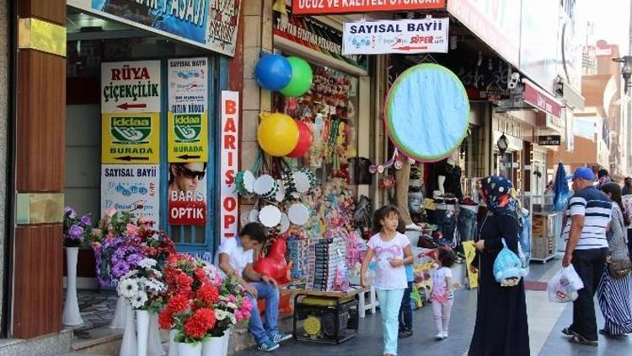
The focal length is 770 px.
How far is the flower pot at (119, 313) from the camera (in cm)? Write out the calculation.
Endpoints: (123, 297), (113, 329)
Real size ≈ 28.4 cm
Size in pixels = √((123 − 113)² + (329 − 297)²) = 34 px
Distance from the camera = focal length × real size ÷ size in pixels = 770 × 28.4 ÷ 34 = 643.2 cm
